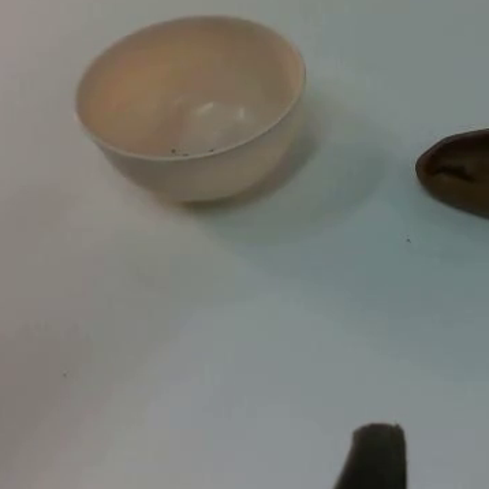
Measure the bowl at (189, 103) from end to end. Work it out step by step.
Actual size ≈ 13.8 cm
Edges: (77, 109), (299, 109)
Size in pixels = 299 - 77 = 222 px
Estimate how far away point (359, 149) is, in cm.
58.2
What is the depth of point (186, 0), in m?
0.718
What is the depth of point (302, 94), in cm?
51.7
